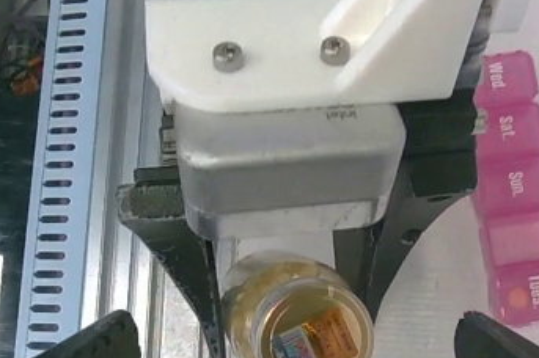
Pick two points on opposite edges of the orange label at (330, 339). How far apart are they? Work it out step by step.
True size: about 1.3 cm
Endpoints: (313, 347), (349, 331)
Size in the image = sqrt((349 - 313)^2 + (347 - 331)^2) = 39 px
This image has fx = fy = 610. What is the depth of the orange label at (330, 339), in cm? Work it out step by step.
Depth = focal length * true size / size in the image = 610 * 1.3 / 39 = 20.3 cm
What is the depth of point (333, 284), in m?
0.204
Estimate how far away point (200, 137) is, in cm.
10.6
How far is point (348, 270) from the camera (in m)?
0.243
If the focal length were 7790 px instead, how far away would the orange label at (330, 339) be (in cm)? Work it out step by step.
Depth = focal length * true size / size in the image = 7790 * 1.3 / 39 = 259.7 cm
